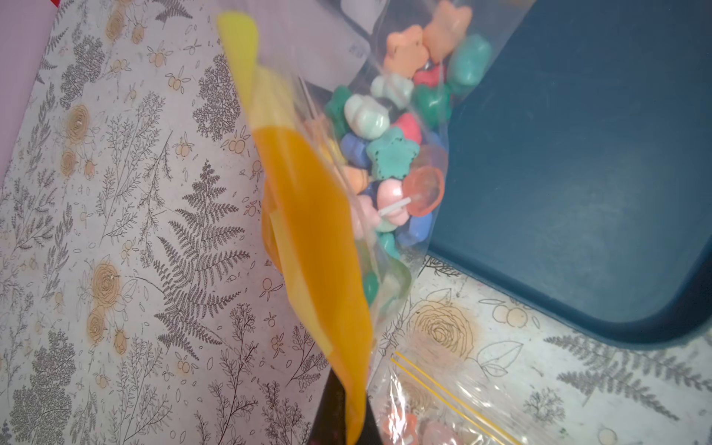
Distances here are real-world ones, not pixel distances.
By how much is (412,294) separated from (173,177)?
224mm

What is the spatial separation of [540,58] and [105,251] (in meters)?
0.383

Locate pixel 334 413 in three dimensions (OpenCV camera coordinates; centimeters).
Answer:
(-0.4, 4.7, 6.9)

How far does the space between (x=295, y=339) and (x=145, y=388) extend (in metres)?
0.164

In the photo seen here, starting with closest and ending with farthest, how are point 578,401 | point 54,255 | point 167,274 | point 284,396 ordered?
point 578,401, point 284,396, point 167,274, point 54,255

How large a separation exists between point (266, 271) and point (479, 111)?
17.4 cm

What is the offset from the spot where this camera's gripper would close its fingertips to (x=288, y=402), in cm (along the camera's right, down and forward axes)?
(-4.3, 6.7, 8.6)

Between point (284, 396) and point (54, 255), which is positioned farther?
point (54, 255)

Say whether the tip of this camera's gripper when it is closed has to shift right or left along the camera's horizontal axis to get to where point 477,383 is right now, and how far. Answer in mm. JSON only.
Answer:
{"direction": "right", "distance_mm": 76}

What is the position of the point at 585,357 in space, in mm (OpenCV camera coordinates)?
(125, 62, 130)

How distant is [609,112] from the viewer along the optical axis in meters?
0.127

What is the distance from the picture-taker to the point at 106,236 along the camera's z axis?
0.250 m

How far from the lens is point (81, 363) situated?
256 mm

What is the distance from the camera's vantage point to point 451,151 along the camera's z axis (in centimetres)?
14.9

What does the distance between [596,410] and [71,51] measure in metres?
0.541

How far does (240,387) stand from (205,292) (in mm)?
76

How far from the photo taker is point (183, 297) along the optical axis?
0.216 metres

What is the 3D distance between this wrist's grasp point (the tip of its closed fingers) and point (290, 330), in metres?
0.099

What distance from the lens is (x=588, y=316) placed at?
0.128 metres

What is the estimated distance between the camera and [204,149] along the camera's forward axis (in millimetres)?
215

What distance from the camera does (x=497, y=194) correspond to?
14.1 centimetres

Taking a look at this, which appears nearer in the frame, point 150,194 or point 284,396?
point 284,396

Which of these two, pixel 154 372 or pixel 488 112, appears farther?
pixel 154 372

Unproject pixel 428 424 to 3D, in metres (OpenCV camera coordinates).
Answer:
(0.049, 0.111, 0.152)

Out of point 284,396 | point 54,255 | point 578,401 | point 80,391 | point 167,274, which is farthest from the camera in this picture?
point 54,255

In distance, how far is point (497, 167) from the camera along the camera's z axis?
141 mm

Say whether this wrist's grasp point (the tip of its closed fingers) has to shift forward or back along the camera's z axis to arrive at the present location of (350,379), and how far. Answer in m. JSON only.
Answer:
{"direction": "back", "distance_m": 0.022}
